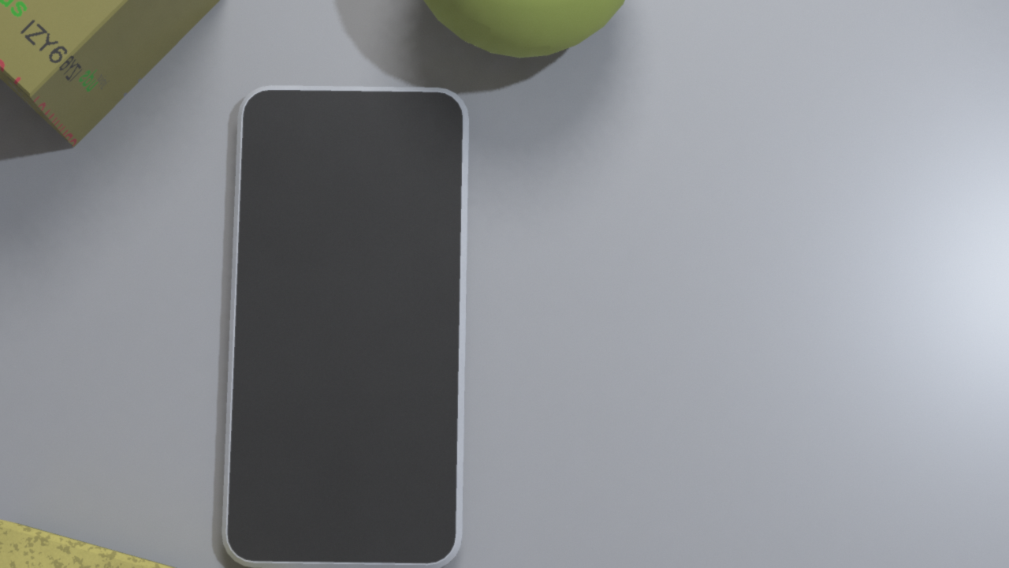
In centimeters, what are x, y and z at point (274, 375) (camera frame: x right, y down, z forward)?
(-7.5, 3.0, 63.2)

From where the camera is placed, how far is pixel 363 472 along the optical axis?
62.7 cm

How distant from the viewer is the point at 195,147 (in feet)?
2.146

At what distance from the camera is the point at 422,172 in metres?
0.644

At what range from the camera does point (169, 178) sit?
0.652 metres

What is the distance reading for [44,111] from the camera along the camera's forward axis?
0.609 meters

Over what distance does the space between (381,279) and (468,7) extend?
0.312ft

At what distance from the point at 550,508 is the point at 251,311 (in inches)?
4.63

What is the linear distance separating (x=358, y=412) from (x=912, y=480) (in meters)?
0.183

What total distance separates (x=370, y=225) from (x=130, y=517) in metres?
0.124

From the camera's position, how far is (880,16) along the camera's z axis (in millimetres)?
663

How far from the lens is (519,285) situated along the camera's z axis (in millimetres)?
646

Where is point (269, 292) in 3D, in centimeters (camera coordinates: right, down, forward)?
(-7.7, 0.3, 63.7)

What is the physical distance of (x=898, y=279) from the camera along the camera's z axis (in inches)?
25.46

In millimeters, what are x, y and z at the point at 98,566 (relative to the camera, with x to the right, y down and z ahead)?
(-125, 87, 599)

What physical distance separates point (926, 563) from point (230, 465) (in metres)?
0.228

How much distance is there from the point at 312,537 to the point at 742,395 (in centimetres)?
14.8

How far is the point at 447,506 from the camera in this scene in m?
0.625
